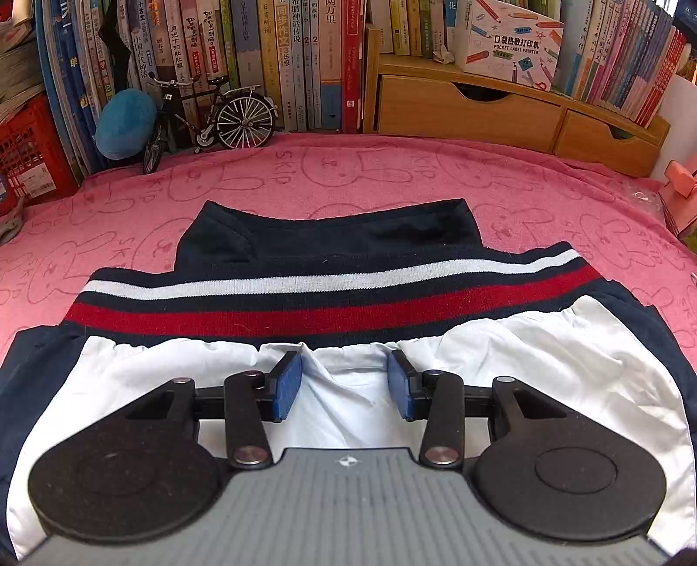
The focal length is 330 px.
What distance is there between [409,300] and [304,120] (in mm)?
275

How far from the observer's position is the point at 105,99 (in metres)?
0.233

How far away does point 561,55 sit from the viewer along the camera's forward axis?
0.262 meters

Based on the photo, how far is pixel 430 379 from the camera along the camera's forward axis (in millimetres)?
107

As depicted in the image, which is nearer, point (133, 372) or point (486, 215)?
point (133, 372)

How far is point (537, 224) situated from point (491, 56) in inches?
7.42

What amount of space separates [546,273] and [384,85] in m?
0.240

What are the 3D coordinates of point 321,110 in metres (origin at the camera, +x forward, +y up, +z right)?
(0.327, 0.191, -0.028)

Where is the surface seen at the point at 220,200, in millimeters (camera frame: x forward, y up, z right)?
(258, 70, -109)

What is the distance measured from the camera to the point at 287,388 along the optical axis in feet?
0.365

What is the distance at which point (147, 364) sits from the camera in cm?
12.8

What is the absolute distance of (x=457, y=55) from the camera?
0.288 meters

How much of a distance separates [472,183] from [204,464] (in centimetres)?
30.3

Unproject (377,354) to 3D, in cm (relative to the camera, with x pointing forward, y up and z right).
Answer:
(14.9, -3.3, 1.4)

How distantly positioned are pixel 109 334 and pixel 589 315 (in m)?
0.248

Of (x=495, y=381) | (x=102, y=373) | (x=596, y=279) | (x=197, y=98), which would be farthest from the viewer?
(x=197, y=98)

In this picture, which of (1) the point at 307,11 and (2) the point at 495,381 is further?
(1) the point at 307,11

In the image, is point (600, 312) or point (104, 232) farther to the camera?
point (104, 232)

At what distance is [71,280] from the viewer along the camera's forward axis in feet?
0.652

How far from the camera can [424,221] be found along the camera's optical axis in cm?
19.2

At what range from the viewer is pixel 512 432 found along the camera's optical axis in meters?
0.062

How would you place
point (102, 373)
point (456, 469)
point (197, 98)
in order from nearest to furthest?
point (456, 469)
point (102, 373)
point (197, 98)

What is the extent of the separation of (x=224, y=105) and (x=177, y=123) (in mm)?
57
